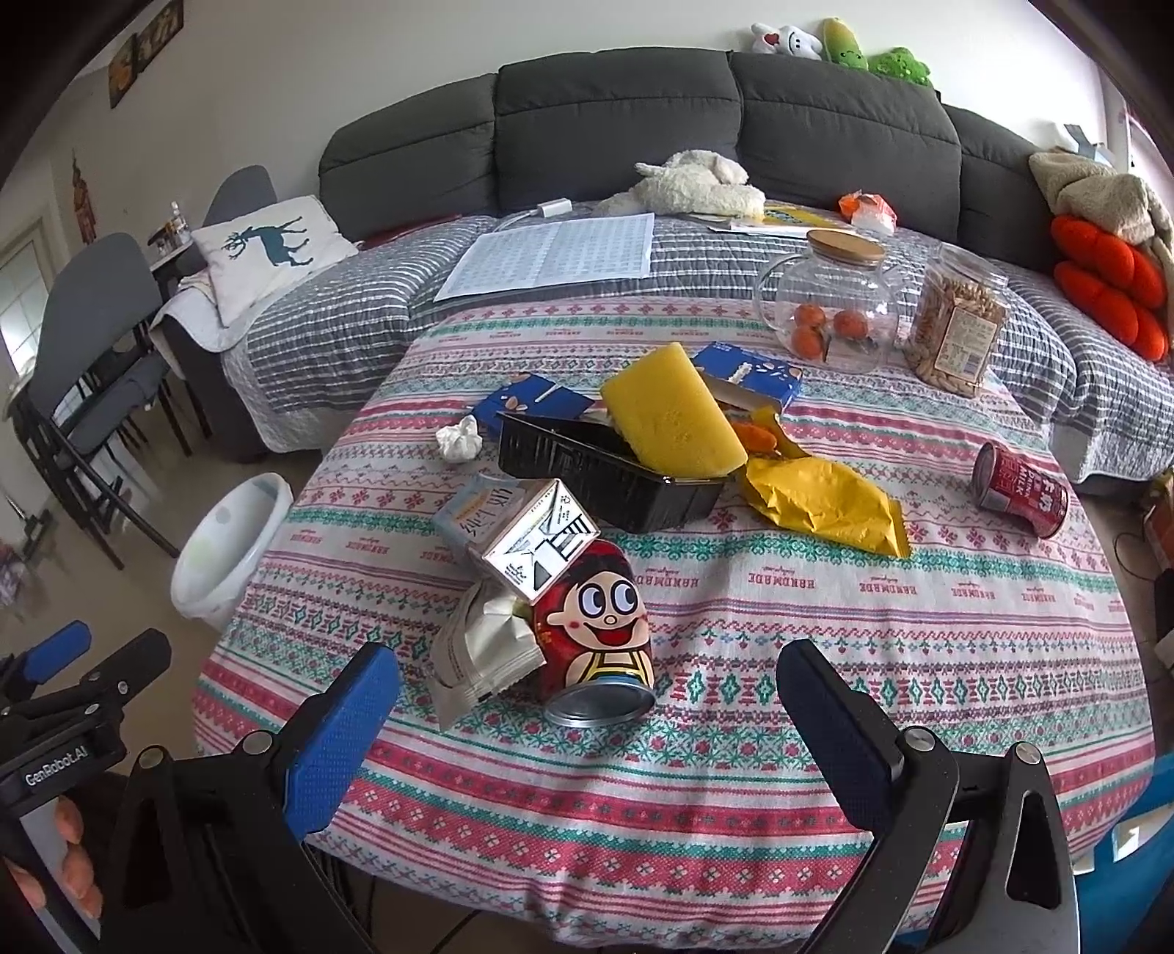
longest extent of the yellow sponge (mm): 81
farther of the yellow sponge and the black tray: yellow sponge
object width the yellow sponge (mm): 58
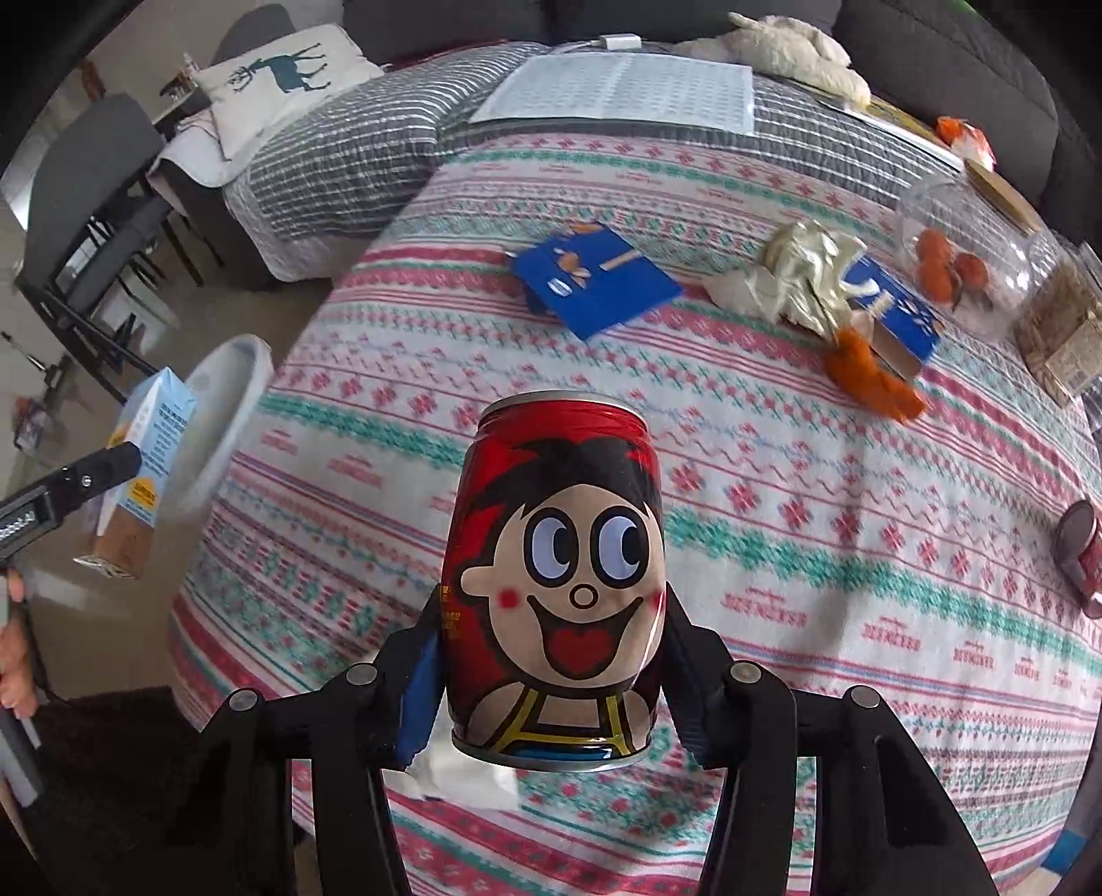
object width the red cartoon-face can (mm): 50
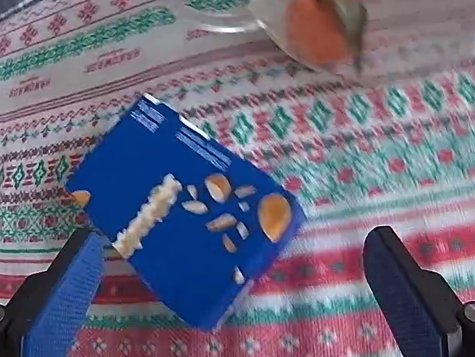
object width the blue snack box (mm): 57
